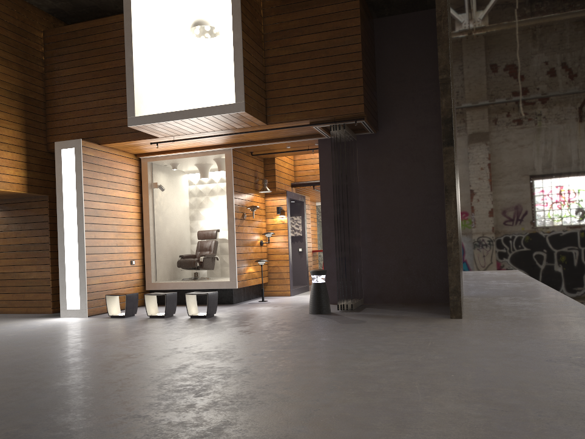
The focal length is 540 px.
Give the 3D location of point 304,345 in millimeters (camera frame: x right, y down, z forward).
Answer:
(126, 1336, 5667)

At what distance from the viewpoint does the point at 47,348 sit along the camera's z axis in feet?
20.1

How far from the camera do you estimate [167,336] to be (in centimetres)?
664

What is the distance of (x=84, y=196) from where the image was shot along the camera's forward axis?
9301mm

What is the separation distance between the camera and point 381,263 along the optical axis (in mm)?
9541

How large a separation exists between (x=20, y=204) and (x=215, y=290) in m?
4.07

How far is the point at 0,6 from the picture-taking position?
30.7 feet

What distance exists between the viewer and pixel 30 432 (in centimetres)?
312

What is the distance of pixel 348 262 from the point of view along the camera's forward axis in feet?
28.6

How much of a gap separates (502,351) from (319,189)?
9.12 metres

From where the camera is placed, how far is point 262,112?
8.65m

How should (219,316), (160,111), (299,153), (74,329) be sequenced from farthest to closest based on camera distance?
(299,153), (160,111), (219,316), (74,329)

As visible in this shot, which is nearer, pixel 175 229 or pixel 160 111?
pixel 160 111

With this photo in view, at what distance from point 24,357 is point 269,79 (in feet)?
18.1

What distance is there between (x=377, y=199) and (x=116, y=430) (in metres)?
7.16

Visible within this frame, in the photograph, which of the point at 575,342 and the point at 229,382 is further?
the point at 575,342

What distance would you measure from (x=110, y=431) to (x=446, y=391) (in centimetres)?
219

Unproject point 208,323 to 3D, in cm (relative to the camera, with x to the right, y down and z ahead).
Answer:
(-122, 151, 776)

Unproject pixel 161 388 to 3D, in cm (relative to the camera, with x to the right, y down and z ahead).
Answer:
(-100, 129, 404)

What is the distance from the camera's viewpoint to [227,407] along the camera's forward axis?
349 cm

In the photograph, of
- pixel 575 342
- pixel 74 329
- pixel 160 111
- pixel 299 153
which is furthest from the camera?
pixel 299 153

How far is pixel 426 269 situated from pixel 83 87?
23.1ft

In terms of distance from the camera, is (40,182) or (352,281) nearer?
(352,281)
